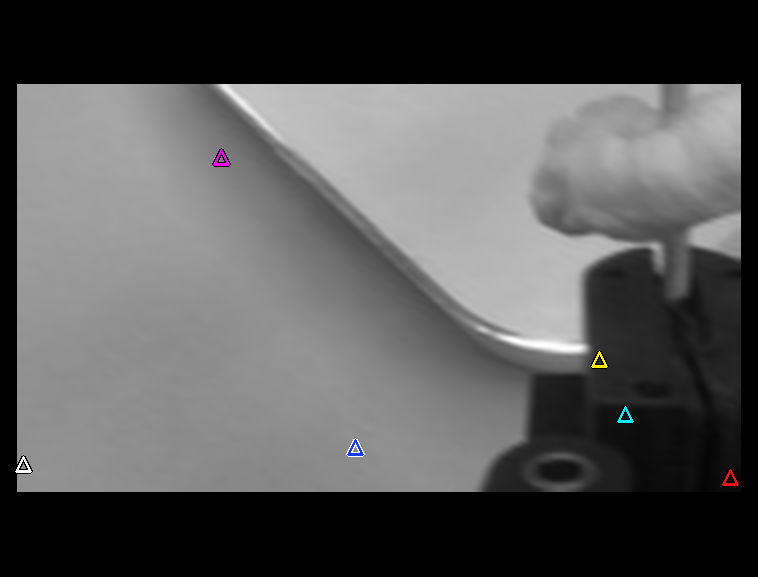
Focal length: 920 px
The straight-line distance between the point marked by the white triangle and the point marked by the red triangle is 131 millimeters.
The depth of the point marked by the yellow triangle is 83 millimeters.
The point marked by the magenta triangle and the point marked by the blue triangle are 79 millimeters apart.
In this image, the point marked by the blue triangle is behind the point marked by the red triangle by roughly 95 millimeters.
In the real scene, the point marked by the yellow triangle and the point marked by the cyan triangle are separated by 8 millimeters, point to point.
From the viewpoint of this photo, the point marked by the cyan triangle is 76 millimeters away.
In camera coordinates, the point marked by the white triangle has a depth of 169 millimeters.
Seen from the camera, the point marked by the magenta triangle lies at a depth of 212 millimeters.
